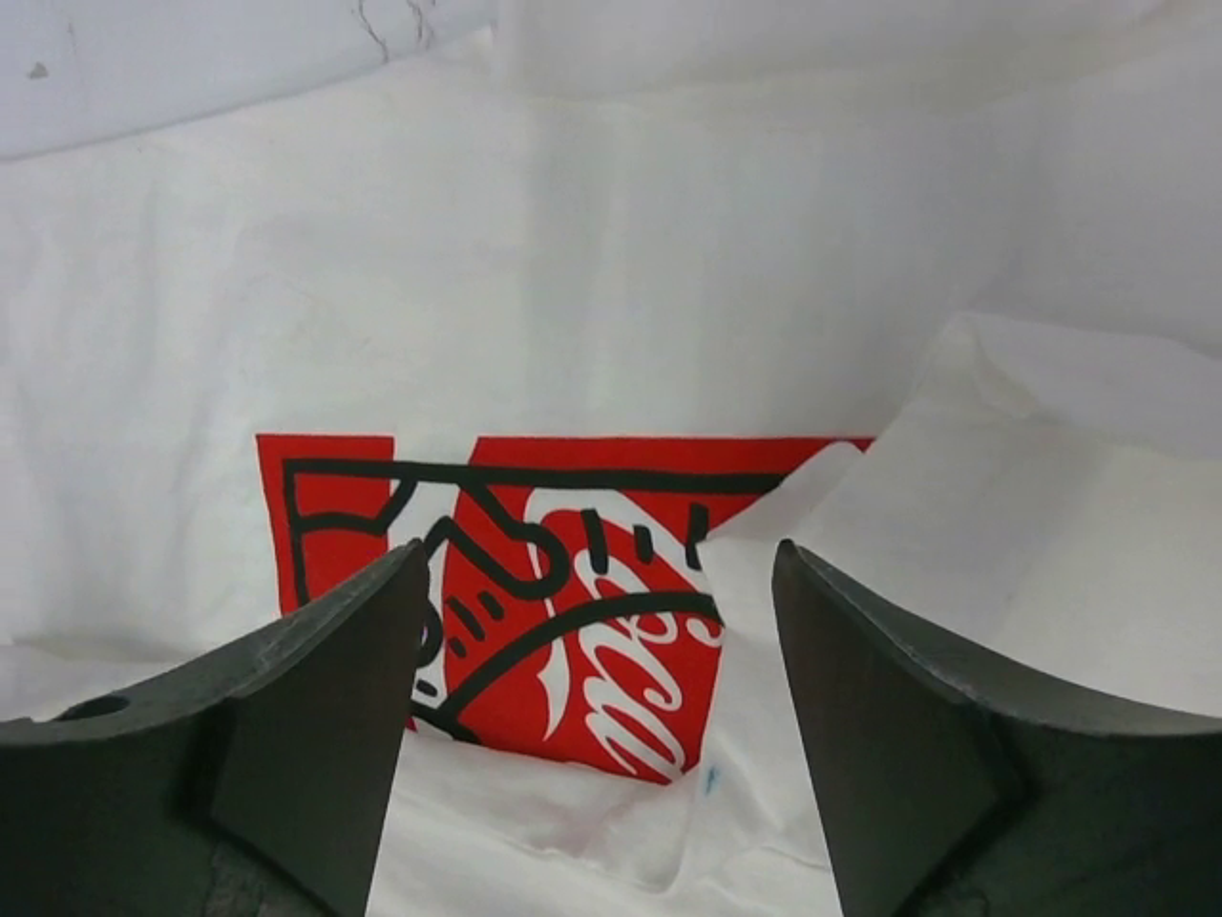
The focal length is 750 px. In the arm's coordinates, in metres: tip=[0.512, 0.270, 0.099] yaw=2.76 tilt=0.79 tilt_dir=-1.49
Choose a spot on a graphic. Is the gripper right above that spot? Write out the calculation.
Graphic: at (569, 648)
Spot straight below the gripper: (707, 488)
Error right in the picture ≈ -0.048 m
Error up in the picture ≈ -0.060 m
Picture right, in the arm's axes = (cos(yaw), sin(yaw)) = (cos(2.76), sin(2.76)) = (-0.928, 0.372)
Picture up, in the arm's axes = (-sin(yaw), cos(yaw)) = (-0.372, -0.928)
Move = error right · picture right + error up · picture up = -0.048 · (-0.928, 0.372) + (-0.060) · (-0.372, -0.928) = (0.067, 0.038) m
Goal = tip + move = (0.512, 0.270) + (0.067, 0.038) = (0.579, 0.308) m
Distance to move = √(0.067² + 0.038²) = 0.077 m
Lined up (within 0.02 m)? 0.077 ≥ 0.02, so no
